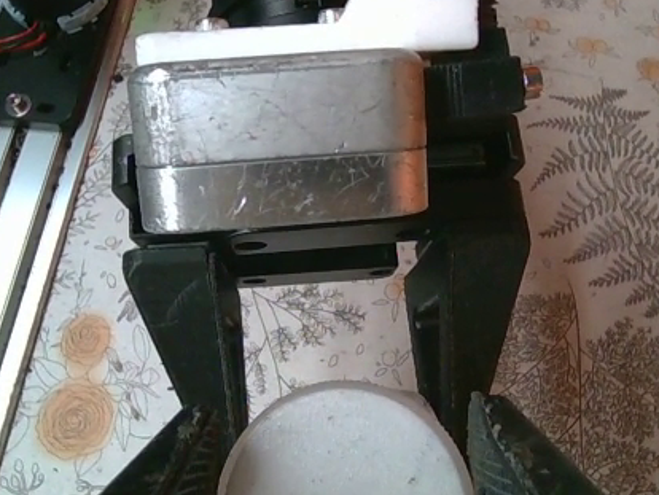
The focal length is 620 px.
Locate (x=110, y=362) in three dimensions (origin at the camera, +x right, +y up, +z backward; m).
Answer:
(-0.115, -0.060, -0.328)

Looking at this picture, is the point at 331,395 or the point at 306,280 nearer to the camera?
the point at 331,395

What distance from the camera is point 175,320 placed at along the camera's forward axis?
140 millimetres

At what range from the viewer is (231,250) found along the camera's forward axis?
0.518 ft

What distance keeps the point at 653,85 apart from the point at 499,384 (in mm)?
220

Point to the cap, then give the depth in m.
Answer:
(346,489), 0.087 m

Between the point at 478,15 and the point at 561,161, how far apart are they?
0.298 m

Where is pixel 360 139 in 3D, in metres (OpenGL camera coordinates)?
(0.004, 0.015, -0.083)

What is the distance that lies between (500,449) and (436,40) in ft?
0.186

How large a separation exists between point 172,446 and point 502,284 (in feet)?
0.306

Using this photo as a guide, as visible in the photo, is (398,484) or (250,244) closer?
(398,484)

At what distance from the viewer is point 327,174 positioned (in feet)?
0.275

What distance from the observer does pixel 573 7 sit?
0.412 meters

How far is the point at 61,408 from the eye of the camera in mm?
319

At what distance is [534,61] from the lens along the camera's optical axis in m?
0.396

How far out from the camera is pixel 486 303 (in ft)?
0.479

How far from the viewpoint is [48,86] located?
37.4cm

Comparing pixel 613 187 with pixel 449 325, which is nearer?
pixel 449 325
